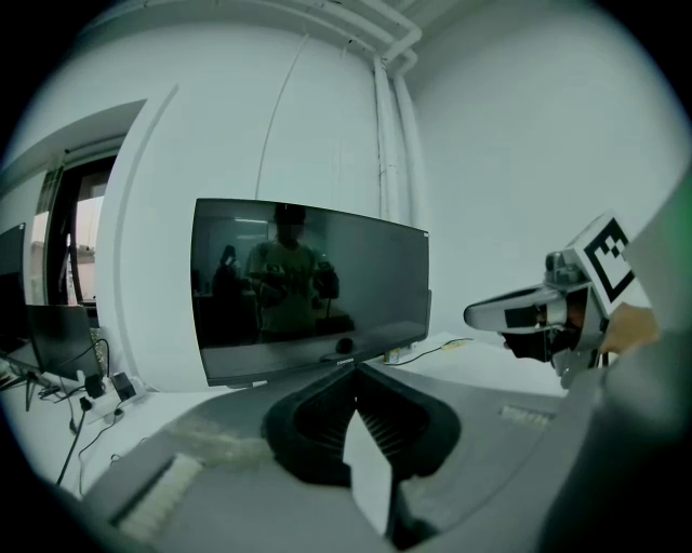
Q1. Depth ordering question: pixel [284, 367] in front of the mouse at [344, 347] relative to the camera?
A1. Yes.

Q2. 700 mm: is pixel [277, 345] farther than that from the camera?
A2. No.

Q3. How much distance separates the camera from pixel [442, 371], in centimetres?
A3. That's 46.3 cm.

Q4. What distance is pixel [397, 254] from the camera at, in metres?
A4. Roughly 0.429 m from the viewpoint.

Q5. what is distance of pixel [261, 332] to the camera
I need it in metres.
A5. 0.282 m from the camera.

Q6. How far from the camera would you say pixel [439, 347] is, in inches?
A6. 25.1 in from the camera.

